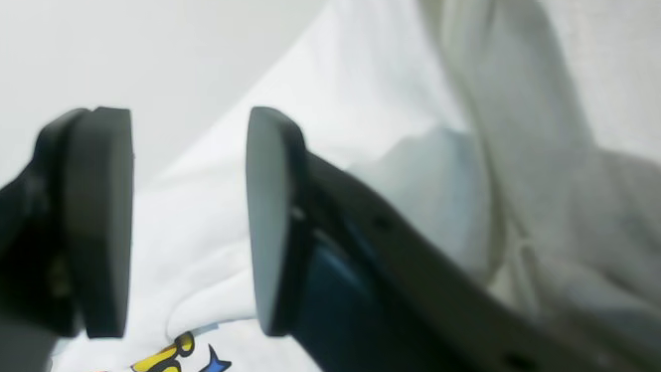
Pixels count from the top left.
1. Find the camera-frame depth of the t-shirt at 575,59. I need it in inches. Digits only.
6
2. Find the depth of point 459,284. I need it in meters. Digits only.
0.07
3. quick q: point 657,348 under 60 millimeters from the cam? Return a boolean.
False
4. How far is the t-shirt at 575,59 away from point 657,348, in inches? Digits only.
3
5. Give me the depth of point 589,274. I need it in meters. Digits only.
0.15
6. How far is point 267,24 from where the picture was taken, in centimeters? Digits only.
21
